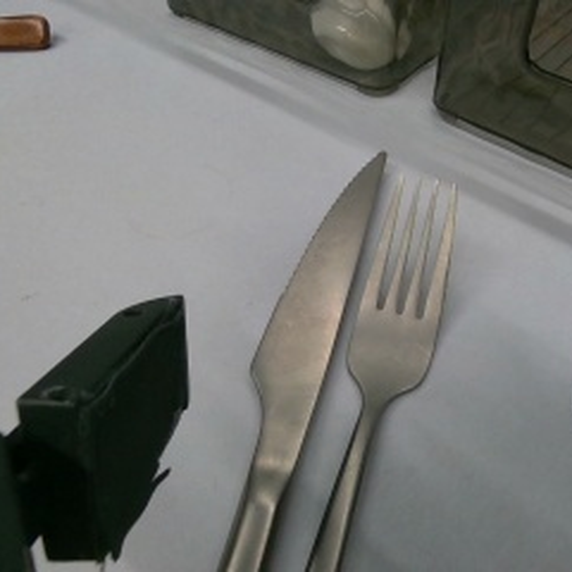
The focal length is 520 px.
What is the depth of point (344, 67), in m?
0.223
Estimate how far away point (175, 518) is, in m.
0.121
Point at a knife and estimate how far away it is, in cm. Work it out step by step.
Pixel: (299, 342)
Edge pixels: (259, 348), (325, 368)
Apparent span = √((325 − 259)² + (368 − 348)²) = 69 px
Physical span ≈ 2.0 cm
Distance from the camera = focal length × physical span / apparent span = 520 × 2.0 / 69 = 15.1 cm
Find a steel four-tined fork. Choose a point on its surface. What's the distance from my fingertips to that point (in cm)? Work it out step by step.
Where the fingertips would meet: pixel (371, 316), depth ≈ 11.2 cm
Steel four-tined fork: pixel (392, 344), depth ≈ 14.7 cm
Forward = object depth − fingertip depth = 14.7 − 11.2 = 3.5 cm
Right of the fingertips ≈ 0.8 cm
Down from the fingertips ≈ 1.0 cm
Straight-line distance = √(forward² + right² + down²) = √(3.5² + 0.8² + 1.0²) = 3.7 cm
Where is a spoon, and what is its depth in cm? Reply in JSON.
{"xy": [17, 32], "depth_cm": 26.3}
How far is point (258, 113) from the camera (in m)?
0.220
